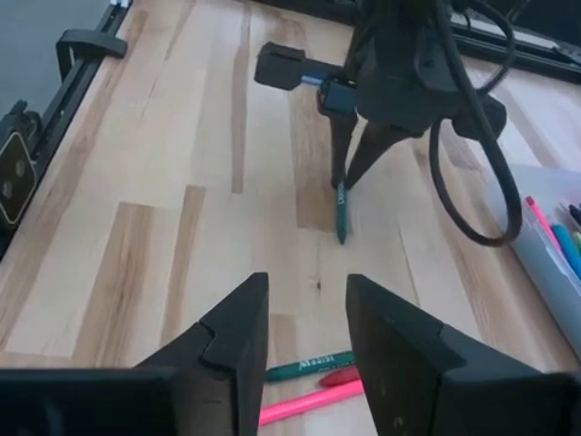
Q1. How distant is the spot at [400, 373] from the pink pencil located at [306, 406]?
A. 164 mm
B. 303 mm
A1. A

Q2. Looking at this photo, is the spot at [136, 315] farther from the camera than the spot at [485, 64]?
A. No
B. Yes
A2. A

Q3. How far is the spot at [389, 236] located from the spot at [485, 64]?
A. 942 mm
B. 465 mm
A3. B

